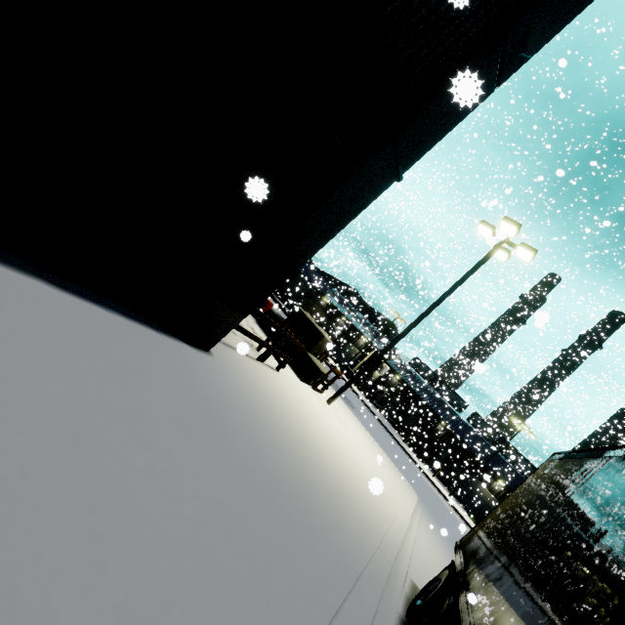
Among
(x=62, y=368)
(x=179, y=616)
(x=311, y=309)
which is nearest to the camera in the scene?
(x=179, y=616)

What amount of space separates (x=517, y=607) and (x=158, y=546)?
3.09 m

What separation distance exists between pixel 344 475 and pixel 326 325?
39.2 metres

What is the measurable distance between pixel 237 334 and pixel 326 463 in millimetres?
4626

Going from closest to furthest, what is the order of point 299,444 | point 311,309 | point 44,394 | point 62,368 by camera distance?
point 44,394 < point 62,368 < point 299,444 < point 311,309

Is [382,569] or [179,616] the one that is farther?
[382,569]

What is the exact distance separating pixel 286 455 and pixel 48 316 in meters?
3.89

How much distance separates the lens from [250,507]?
340 centimetres

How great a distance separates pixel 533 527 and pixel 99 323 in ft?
19.5

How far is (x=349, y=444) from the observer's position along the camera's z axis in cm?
1005

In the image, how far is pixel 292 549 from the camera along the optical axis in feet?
11.3

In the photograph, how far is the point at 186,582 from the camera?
2.17 m

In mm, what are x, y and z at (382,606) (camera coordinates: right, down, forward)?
(1013, 4273, 4535)

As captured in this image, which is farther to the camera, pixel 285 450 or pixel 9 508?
pixel 285 450

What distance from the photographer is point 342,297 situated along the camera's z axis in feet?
172

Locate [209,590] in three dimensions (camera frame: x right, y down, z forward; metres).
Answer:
(-0.75, 2.02, 2.28)

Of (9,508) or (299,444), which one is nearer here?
(9,508)

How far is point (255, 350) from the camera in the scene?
32.6 ft

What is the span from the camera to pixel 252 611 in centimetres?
242

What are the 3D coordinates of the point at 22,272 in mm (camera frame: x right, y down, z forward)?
(-2968, -405, 3203)

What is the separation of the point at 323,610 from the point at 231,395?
3.03 metres

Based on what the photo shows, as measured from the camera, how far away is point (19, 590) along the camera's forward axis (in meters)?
1.47

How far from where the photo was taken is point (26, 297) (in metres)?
2.98
